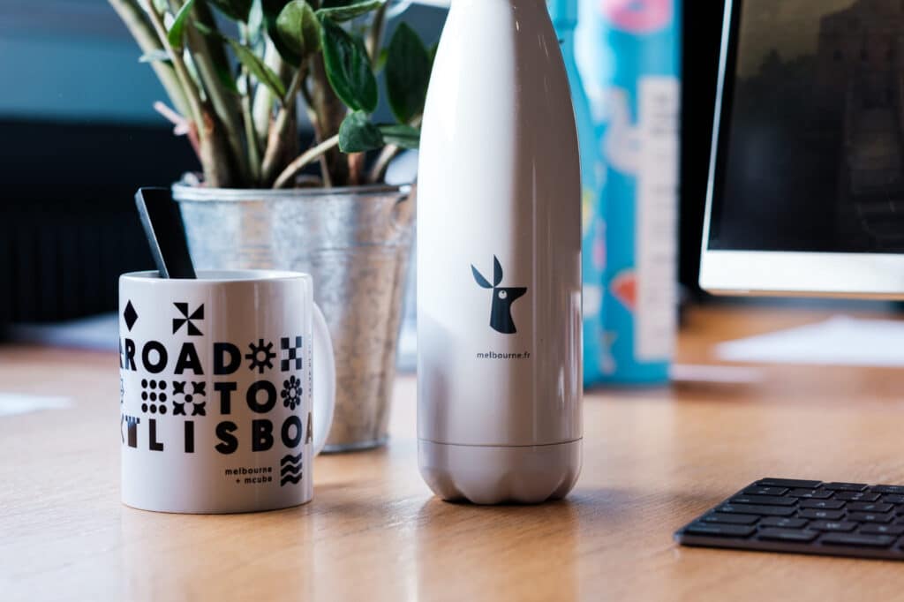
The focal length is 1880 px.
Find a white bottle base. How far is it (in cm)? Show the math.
Pixel: (500, 472)
Opposite edges: (421, 470), (578, 472)
Size in the image = sqrt((578 - 421)^2 + (472 - 470)^2) = 157 px
Physical size: about 6.6 cm
Depth = focal length * physical size / size in the image = 1880 * 6.6 / 157 = 79.0 cm
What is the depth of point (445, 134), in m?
0.791
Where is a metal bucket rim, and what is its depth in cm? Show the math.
Pixel: (276, 194)
Opposite edges: (174, 194), (410, 191)
Size in the image = sqrt((410 - 174)^2 + (194 - 191)^2) = 236 px
Physical size: about 11.6 cm
Depth = focal length * physical size / size in the image = 1880 * 11.6 / 236 = 92.4 cm
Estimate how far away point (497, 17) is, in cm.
78.7
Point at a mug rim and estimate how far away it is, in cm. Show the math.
Pixel: (219, 276)
Opposite edges: (119, 278), (311, 276)
Size in the image = sqrt((311 - 119)^2 + (278 - 276)^2) = 192 px
Physical size: about 8.6 cm
Depth = focal length * physical size / size in the image = 1880 * 8.6 / 192 = 84.2 cm
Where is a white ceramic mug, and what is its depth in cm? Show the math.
Pixel: (222, 389)
Opposite edges: (214, 511), (229, 272)
Size in the image = sqrt((229 - 214)^2 + (511 - 272)^2) = 239 px
Physical size: about 10.0 cm
Depth = focal length * physical size / size in the image = 1880 * 10.0 / 239 = 78.7 cm
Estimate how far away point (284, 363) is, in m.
0.794
